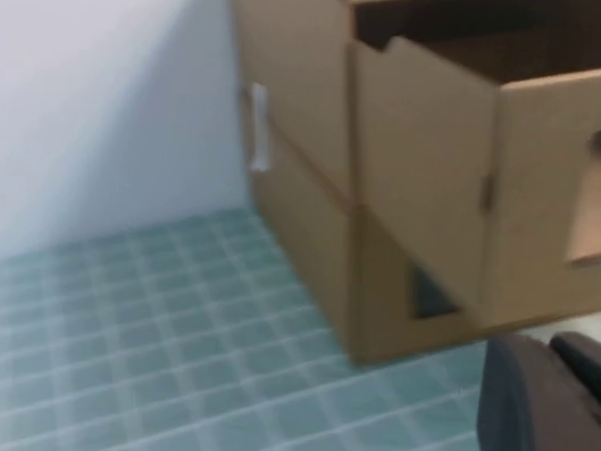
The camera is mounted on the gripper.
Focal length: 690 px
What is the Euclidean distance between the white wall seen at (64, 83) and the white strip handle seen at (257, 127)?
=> 19.8 cm
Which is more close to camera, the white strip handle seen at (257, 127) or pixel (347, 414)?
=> Pixel (347, 414)
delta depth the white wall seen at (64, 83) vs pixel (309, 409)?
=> 18.8 cm
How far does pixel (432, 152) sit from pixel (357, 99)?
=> 9.2 cm
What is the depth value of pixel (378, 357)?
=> 53.6 cm
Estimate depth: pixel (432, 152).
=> 36.8 cm
